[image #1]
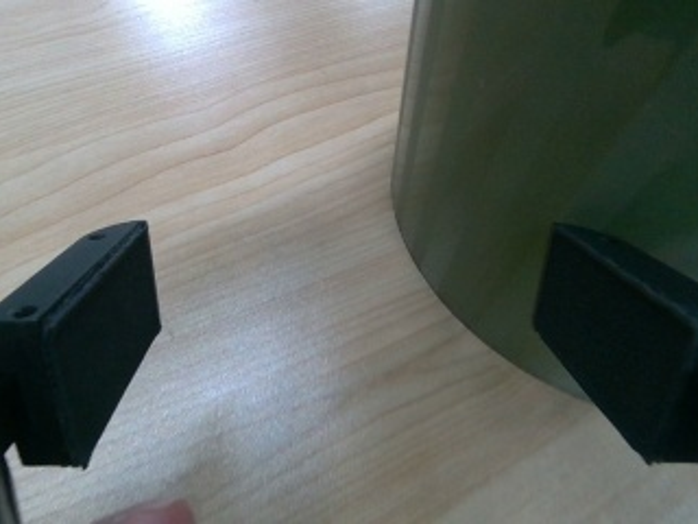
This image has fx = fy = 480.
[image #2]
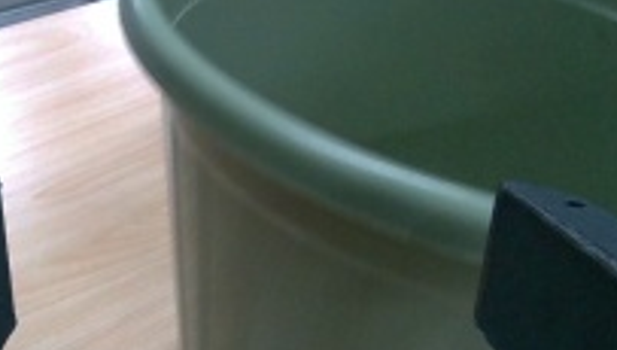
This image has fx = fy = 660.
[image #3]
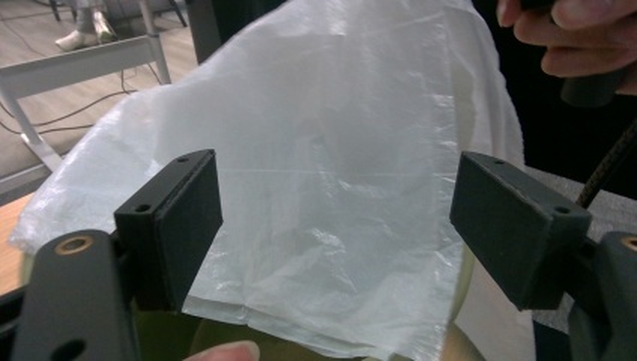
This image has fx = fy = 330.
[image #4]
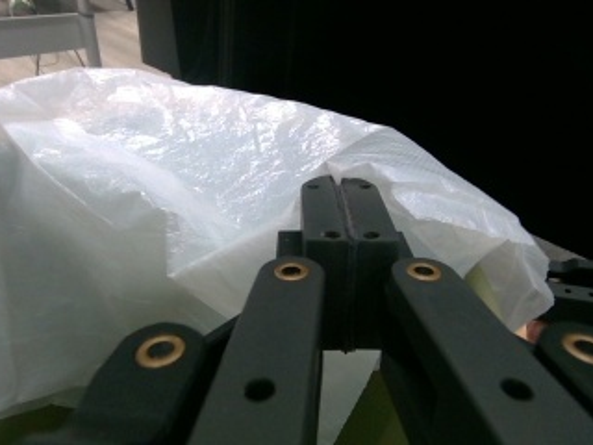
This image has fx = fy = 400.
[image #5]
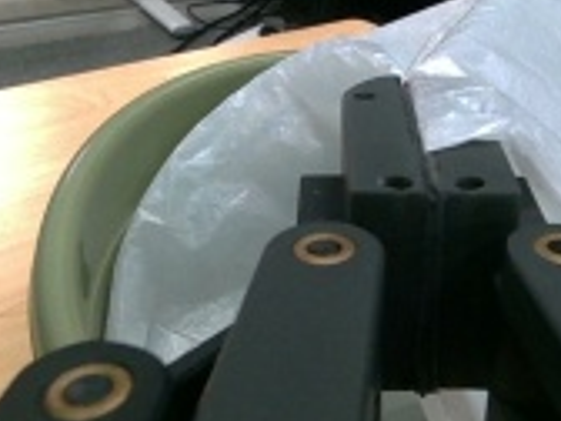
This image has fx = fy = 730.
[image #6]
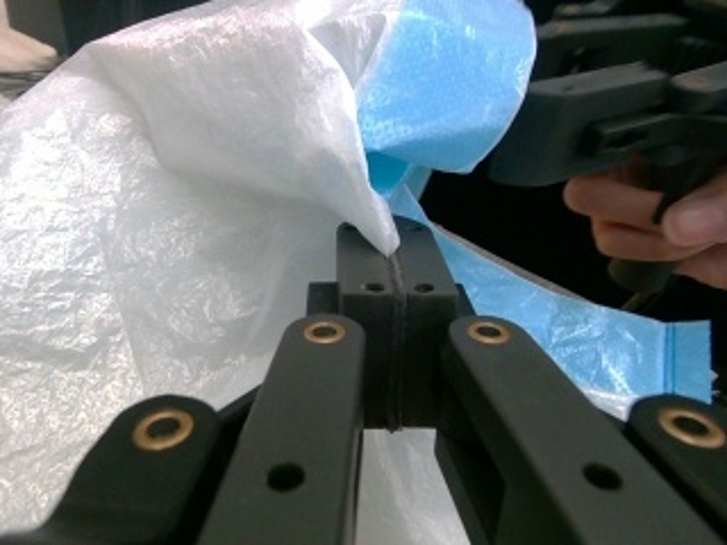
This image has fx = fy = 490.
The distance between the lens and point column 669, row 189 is 6.0 inches.
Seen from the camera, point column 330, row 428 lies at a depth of 2.4 inches.
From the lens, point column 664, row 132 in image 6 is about 5.1 inches away.
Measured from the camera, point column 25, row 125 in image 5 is 21.1 inches away.
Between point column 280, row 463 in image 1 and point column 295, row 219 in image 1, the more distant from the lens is point column 295, row 219 in image 1.
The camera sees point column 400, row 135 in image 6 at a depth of 4.4 inches.
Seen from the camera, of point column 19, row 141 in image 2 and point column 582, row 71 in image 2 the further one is point column 19, row 141 in image 2.
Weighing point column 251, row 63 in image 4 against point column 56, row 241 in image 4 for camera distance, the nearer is point column 56, row 241 in image 4.
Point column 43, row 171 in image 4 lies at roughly 5.9 inches from the camera.
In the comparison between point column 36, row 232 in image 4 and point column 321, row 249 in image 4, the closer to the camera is point column 321, row 249 in image 4.
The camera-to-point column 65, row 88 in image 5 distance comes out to 22.8 inches.
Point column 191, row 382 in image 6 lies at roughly 5.4 inches from the camera.
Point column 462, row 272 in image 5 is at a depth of 3.3 inches.
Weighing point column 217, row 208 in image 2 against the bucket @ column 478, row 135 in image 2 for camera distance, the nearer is point column 217, row 208 in image 2.
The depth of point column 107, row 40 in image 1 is 8.6 inches.
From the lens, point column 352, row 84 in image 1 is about 8.5 inches away.
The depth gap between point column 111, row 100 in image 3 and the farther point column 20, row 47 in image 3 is 26.7 inches.
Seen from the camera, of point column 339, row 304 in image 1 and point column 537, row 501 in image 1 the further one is point column 339, row 304 in image 1.
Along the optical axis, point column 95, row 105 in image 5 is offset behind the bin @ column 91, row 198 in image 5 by 14.9 inches.
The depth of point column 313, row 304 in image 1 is 6.1 inches.
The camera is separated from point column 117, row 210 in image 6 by 5.5 inches.
